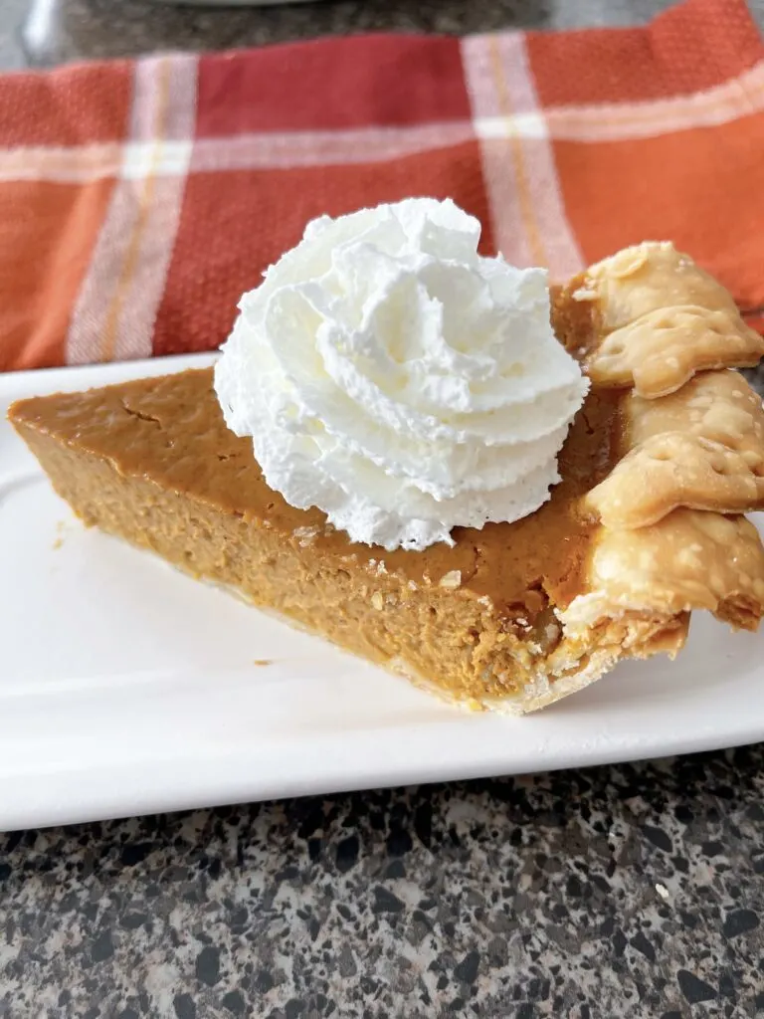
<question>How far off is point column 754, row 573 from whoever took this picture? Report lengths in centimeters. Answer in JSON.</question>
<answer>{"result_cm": 19.1}</answer>
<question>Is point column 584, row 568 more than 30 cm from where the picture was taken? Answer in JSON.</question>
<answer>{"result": false}</answer>
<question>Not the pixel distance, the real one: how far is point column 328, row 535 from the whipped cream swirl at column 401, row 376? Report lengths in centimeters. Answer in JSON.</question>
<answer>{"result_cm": 3.1}</answer>
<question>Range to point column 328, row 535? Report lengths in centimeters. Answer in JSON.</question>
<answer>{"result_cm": 21.5}</answer>
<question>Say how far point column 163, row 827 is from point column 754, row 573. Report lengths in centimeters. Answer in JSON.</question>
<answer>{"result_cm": 10.1}</answer>
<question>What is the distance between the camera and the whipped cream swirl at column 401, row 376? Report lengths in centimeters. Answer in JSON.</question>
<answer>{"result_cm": 20.4}</answer>
